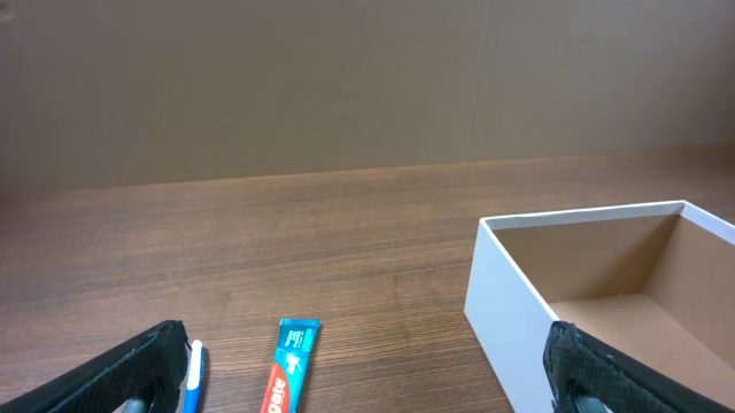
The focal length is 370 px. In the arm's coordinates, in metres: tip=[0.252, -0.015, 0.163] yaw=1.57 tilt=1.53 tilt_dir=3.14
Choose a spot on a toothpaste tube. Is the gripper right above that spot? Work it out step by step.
Toothpaste tube: pixel (300, 330)
Where the gripper would land: below the image
Gap right in the image ≈ -0.058 m
Gap up in the image ≈ 0.159 m
Image right, in the arm's axes = (cos(yaw), sin(yaw)) = (cos(1.57), sin(1.57)) = (0.001, 1.000)
Image up, in the arm's axes = (-sin(yaw), cos(yaw)) = (-1.000, 0.001)
Move = gap right × image right + gap up × image up = -0.058 × (0.001, 1.000) + 0.159 × (-1.000, 0.001) = (-0.159, -0.058) m
New position = tip + move = (0.252, -0.015) + (-0.159, -0.058) = (0.093, -0.073) m
Distance to move = √((-0.159)² + (-0.058)²) = 0.169 m
Lined up (within 0.02 m)? 0.169 ≥ 0.02, so no
